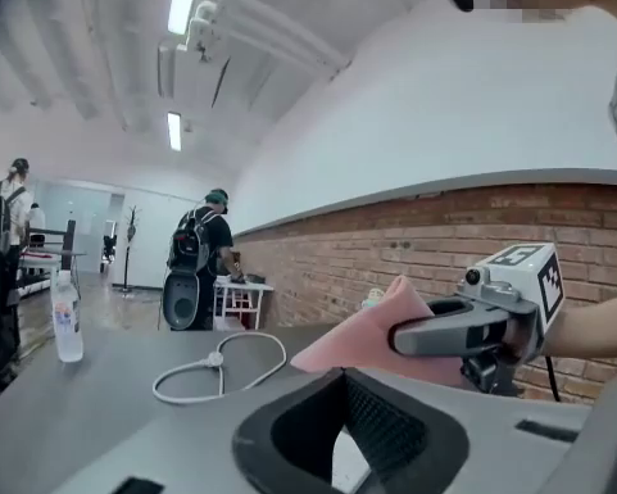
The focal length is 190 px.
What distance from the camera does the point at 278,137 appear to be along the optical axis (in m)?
2.60

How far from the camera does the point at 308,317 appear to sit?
143.3 centimetres

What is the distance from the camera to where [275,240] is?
226.7cm

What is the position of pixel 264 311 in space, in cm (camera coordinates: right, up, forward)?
(-52.7, -74.4, 220.5)

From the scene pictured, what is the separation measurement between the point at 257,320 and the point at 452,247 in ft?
6.58

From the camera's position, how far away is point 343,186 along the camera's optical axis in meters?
1.14

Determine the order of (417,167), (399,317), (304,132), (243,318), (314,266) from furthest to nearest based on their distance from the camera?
1. (243,318)
2. (304,132)
3. (314,266)
4. (417,167)
5. (399,317)

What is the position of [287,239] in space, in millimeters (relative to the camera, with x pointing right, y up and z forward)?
(-208, 79, 1983)

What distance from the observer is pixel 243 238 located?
3.77 meters

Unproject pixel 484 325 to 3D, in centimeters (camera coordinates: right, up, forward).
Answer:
(13.6, -5.8, 10.6)

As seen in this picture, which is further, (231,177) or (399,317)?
(231,177)

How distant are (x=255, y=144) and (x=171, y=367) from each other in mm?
4150

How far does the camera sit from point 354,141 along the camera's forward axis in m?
1.13

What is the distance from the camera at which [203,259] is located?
1.58 m

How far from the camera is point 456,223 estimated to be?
66.3 cm

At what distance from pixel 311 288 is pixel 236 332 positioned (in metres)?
0.84

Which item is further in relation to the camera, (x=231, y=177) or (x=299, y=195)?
(x=231, y=177)

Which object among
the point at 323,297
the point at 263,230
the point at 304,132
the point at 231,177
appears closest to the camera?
the point at 323,297

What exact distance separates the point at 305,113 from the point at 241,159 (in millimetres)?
2931

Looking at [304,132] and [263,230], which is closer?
[304,132]

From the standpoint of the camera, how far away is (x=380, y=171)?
2.960ft

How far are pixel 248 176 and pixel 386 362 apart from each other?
4157 mm

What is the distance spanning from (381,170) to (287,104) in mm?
2490
